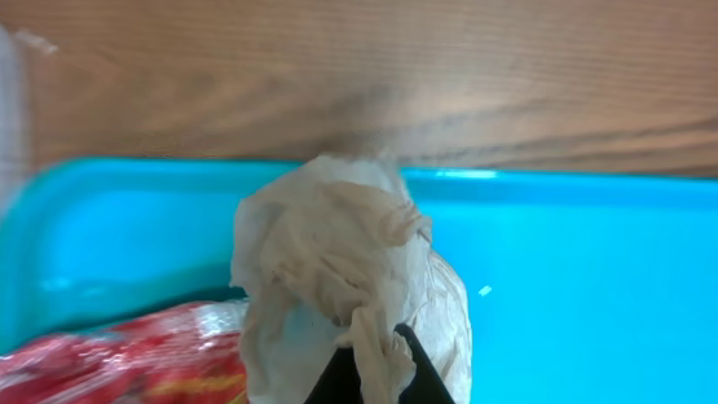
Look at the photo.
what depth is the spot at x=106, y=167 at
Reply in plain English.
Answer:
The spot at x=106, y=167 sits 0.192 metres from the camera.
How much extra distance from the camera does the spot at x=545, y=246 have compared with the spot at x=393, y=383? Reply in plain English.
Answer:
The range offset of the spot at x=545, y=246 beyond the spot at x=393, y=383 is 0.135 metres.
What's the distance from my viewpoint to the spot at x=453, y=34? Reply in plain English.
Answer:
The distance between the lens and the spot at x=453, y=34 is 0.201 metres.
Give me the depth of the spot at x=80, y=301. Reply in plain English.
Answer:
The camera is separated from the spot at x=80, y=301 by 0.208 metres.
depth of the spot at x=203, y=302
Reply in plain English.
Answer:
The camera sees the spot at x=203, y=302 at a depth of 0.196 metres.
